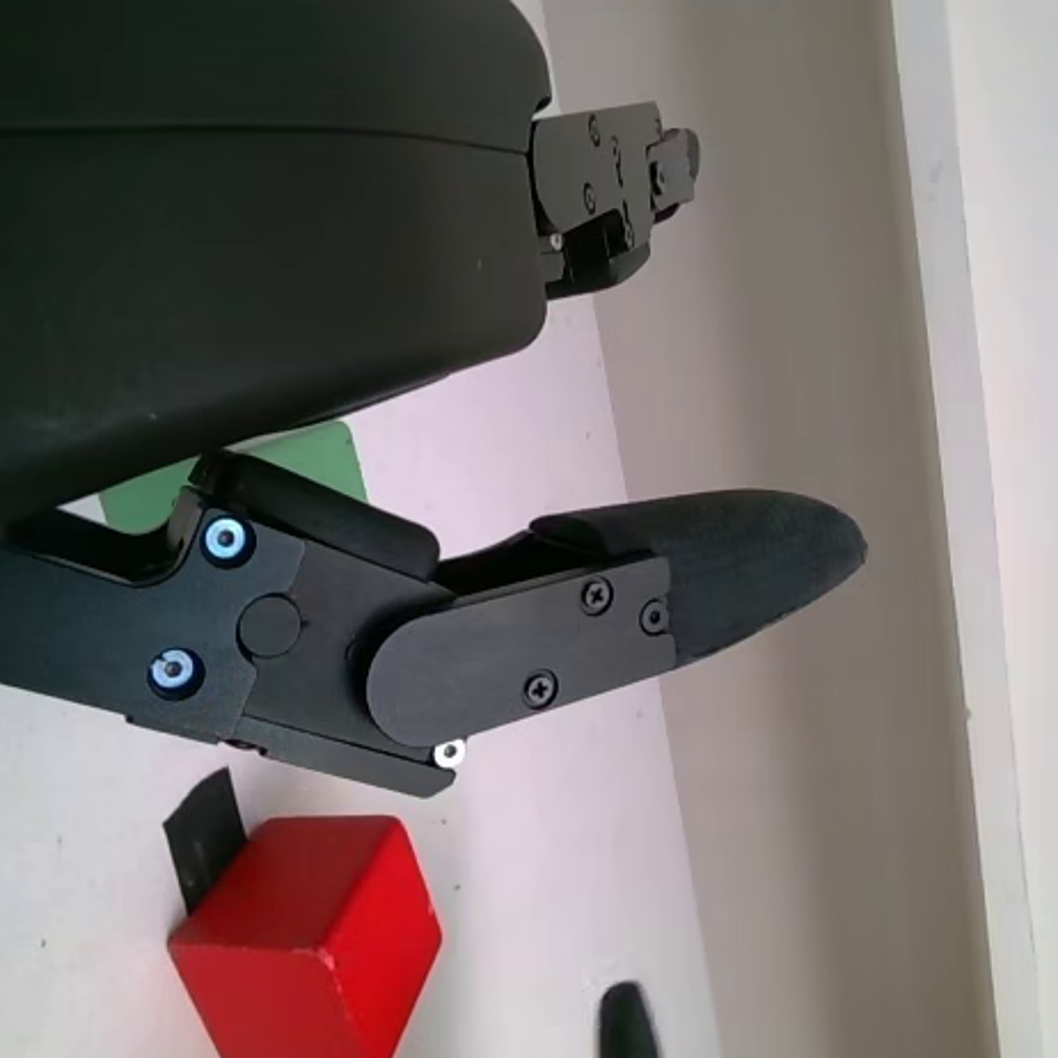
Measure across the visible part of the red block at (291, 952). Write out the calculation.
Real size ≈ 7.2 cm
Edges: (172, 952), (436, 952)
Apparent size = 436 − 172 = 264 px
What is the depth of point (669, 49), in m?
0.61
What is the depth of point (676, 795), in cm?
78.0
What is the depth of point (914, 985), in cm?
76.0
